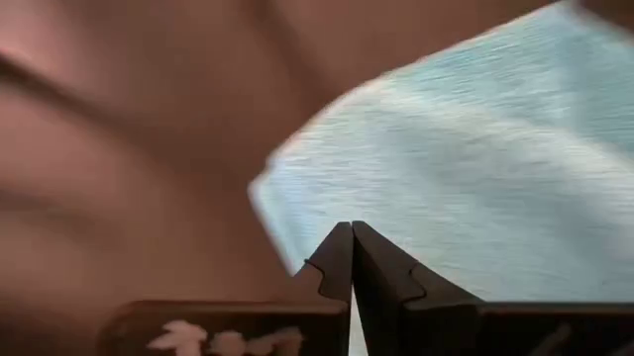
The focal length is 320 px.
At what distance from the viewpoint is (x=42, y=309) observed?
0.23 m

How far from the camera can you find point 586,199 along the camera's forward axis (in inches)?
5.10

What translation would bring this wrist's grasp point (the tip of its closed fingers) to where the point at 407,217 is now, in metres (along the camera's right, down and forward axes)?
(0.032, -0.001, 0.044)

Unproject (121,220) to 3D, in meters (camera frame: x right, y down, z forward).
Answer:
(-0.138, 0.028, 0.224)

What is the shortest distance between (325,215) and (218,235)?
0.227 ft

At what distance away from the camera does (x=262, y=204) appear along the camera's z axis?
185mm

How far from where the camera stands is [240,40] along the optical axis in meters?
0.22

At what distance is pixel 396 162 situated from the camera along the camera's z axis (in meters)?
0.16

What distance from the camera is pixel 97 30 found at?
11.43 inches

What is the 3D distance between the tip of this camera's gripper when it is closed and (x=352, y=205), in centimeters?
5.6

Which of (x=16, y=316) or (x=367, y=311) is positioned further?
(x=16, y=316)

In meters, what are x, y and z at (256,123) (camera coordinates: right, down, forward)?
(-0.039, -0.035, 0.201)

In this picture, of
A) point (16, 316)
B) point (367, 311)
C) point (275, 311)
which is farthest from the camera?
point (16, 316)

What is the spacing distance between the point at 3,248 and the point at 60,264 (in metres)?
0.08

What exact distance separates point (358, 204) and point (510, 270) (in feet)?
0.24

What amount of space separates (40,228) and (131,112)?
12.1 centimetres

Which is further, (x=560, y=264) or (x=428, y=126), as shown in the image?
(x=428, y=126)

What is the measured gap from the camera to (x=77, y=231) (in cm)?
23.8

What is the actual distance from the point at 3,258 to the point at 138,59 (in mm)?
198

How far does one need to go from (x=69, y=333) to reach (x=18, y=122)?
0.704ft

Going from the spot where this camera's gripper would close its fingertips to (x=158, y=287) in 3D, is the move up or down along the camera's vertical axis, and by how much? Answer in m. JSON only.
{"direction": "down", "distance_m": 0.049}

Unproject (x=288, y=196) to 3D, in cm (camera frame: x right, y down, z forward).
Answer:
(-1.6, 0.9, 18.0)

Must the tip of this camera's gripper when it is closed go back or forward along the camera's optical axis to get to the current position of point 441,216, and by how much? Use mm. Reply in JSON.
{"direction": "forward", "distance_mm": 39}

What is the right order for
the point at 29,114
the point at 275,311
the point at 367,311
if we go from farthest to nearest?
the point at 29,114 > the point at 367,311 > the point at 275,311

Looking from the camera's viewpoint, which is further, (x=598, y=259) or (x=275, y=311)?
(x=598, y=259)

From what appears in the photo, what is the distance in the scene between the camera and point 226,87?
0.22 m

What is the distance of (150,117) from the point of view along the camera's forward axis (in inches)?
9.34
